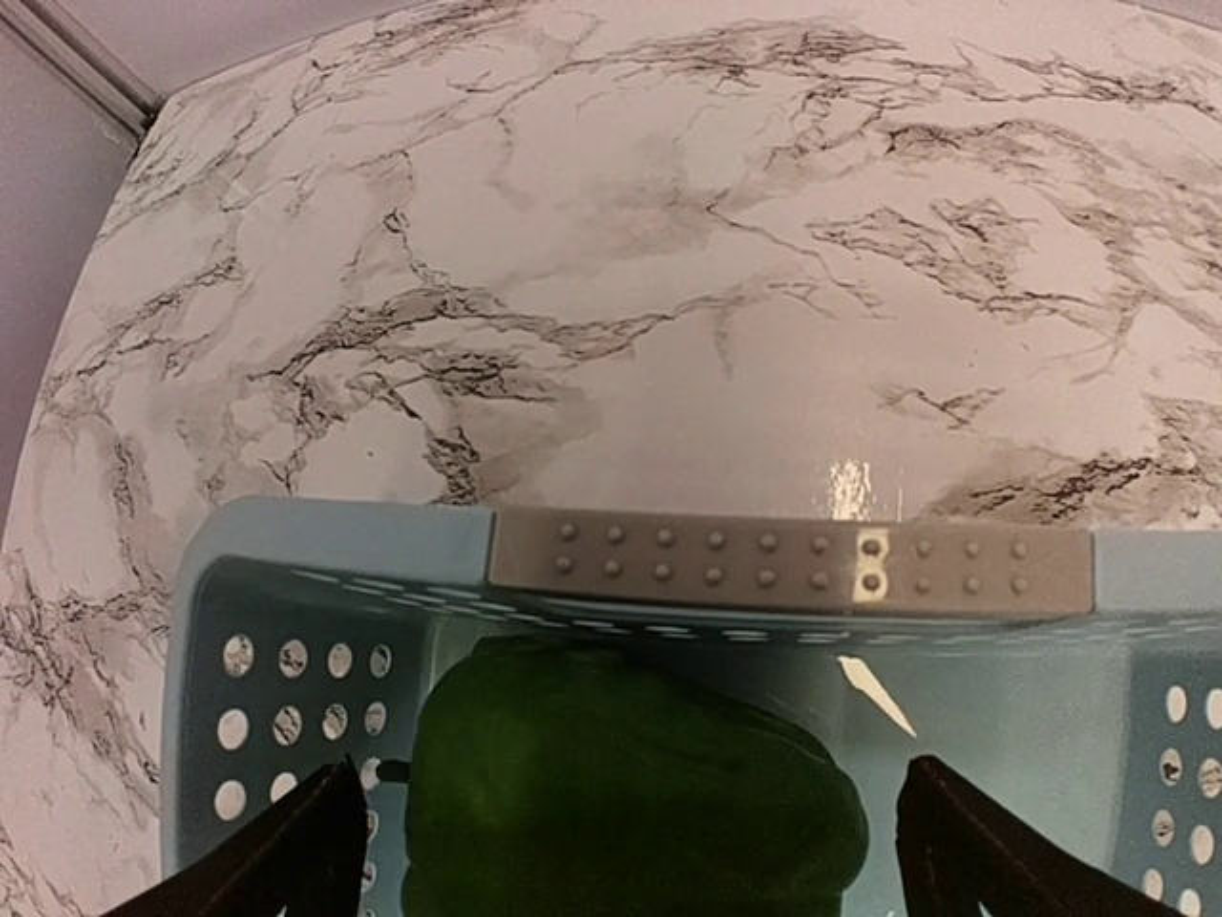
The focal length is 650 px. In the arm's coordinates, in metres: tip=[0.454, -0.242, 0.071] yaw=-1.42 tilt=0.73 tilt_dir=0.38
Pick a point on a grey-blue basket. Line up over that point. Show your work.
Grey-blue basket: pixel (1045, 658)
Where the gripper would land: (680, 748)
Offset right in the picture ≈ 0.094 m
Offset up in the picture ≈ 0.016 m
Picture right, in the arm's axes = (cos(yaw), sin(yaw)) = (cos(-1.42), sin(-1.42)) = (0.150, -0.989)
Picture up, in the arm's axes = (-sin(yaw), cos(yaw)) = (0.989, 0.150)
Move = offset right × picture right + offset up × picture up = 0.094 × (0.150, -0.989) + 0.016 × (0.989, 0.150) = (0.030, -0.091) m
New position = tip + move = (0.454, -0.242) + (0.030, -0.091) = (0.484, -0.333) m
Length of the move = √(0.030² + (-0.091)²) = 0.096 m
Lined up already (within 0.02 m)? 0.096 ≥ 0.02, so no
